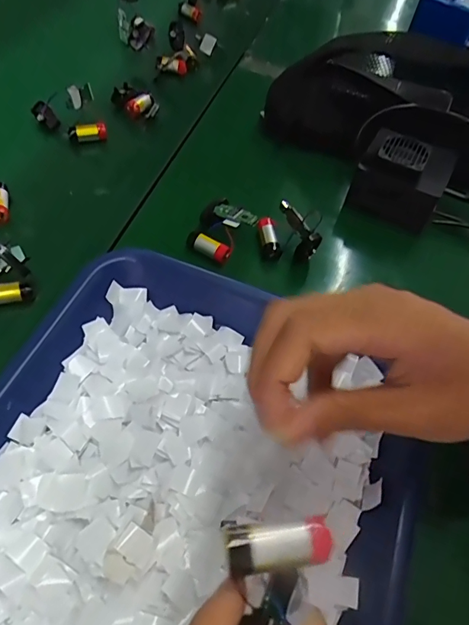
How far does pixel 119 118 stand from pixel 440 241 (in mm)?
363

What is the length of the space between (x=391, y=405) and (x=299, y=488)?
9.7cm

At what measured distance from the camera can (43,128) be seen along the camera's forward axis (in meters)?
0.447

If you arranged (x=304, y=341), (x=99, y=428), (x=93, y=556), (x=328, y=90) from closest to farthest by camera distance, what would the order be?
(x=304, y=341), (x=93, y=556), (x=99, y=428), (x=328, y=90)

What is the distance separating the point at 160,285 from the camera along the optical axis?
327mm

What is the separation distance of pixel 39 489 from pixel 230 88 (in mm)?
562

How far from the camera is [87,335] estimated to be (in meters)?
0.301

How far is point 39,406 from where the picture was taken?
10.78 inches

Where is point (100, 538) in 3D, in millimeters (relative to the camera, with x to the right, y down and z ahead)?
(-72, 122, 235)

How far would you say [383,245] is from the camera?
17.49 inches

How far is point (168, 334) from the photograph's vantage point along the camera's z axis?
1.021 ft

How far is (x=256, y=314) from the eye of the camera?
0.315 m

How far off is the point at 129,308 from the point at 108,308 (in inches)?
0.59

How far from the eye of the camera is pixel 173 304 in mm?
329

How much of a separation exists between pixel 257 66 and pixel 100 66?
0.193 meters

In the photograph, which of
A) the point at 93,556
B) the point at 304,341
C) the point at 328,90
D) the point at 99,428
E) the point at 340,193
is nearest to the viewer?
the point at 304,341

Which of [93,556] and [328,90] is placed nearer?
[93,556]

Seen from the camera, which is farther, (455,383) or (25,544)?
(25,544)

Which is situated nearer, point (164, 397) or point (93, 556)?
point (93, 556)

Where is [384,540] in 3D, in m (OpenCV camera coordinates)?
(0.085, 0.130, 0.248)

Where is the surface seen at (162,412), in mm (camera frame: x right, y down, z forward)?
(-46, 64, 275)

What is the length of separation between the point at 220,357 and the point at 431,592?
22.2 cm

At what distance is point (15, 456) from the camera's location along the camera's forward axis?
0.254 metres
